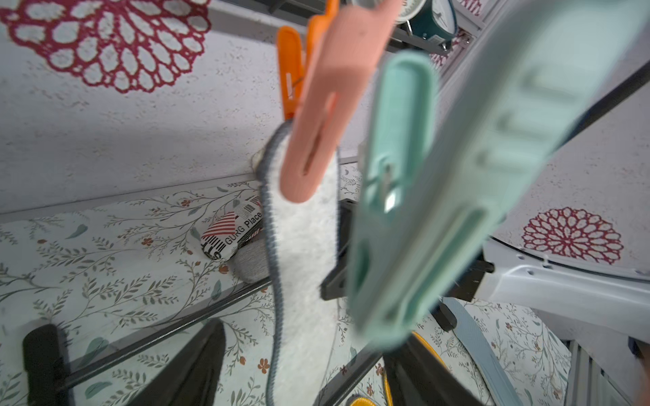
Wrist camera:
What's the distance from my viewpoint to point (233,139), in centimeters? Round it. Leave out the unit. 49
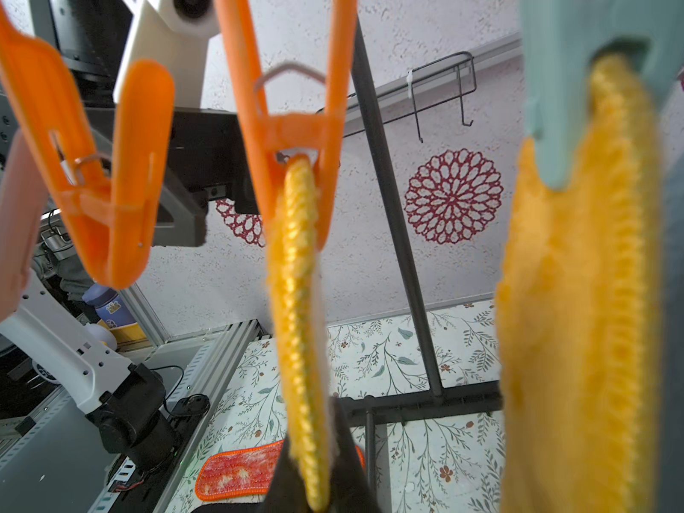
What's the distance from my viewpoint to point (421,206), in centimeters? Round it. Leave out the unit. 57
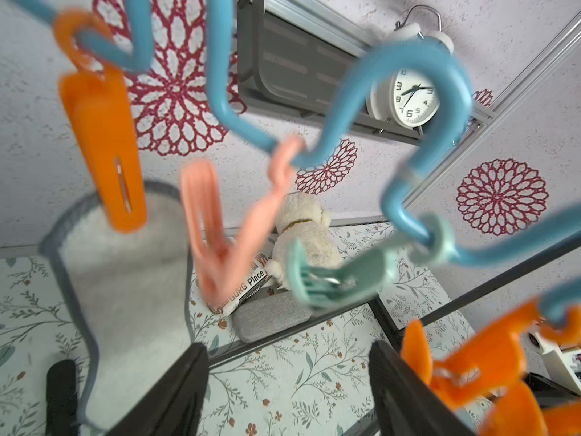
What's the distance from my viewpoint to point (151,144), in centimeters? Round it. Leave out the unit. 38
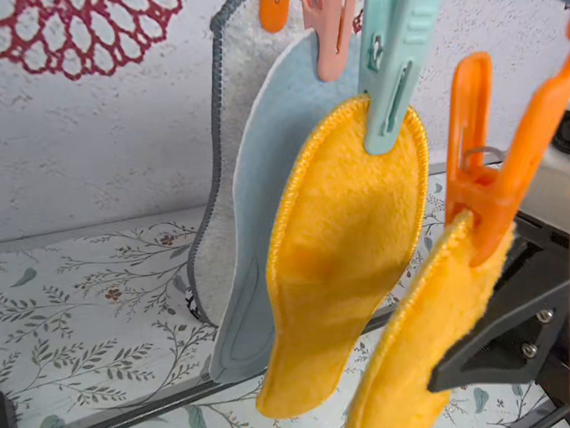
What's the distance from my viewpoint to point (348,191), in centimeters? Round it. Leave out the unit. 19
